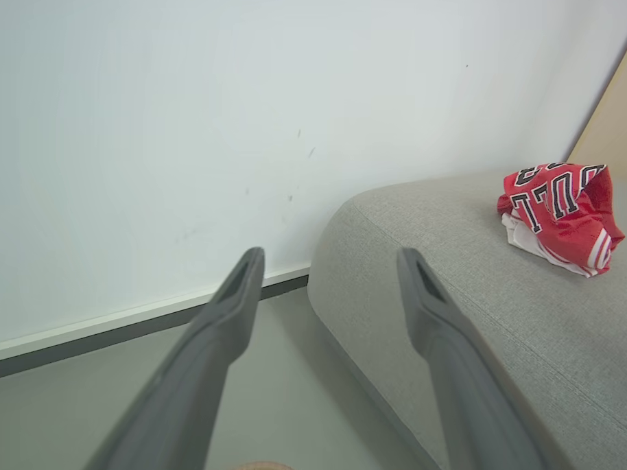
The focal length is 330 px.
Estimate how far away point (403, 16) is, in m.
0.57
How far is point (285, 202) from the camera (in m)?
0.65
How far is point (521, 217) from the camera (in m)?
0.46
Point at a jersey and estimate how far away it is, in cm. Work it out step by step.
Pixel: (557, 197)
Edge pixels: (547, 164), (571, 263)
Size in the image = √((571 - 547)² + (263 - 164)²) = 102 px
Real size ≈ 13.7 cm
Distance from the camera = focal length × real size / size in the image = 330 × 13.7 / 102 = 44.3 cm
